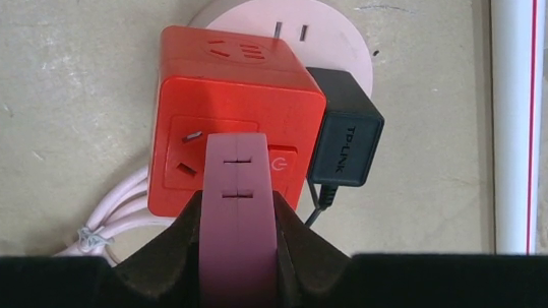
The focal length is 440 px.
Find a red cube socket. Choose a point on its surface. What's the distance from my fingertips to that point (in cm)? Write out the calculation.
Where the fingertips would meet: pixel (239, 187), depth ~ 14.8 cm
Red cube socket: pixel (238, 87), depth ~ 15.0 cm
Ahead = object depth - fingertip depth = 15.0 - 14.8 = 0.2 cm
Right of the fingertips ~ 0.0 cm
Down from the fingertips ~ -3.3 cm
Straight-line distance = sqrt(ahead**2 + right**2 + down**2) = sqrt(0.2**2 + 0.0**2 + (-3.3)**2) = 3.3 cm
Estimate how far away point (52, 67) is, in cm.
22.4
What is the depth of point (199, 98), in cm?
14.9
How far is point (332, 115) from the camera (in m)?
0.17
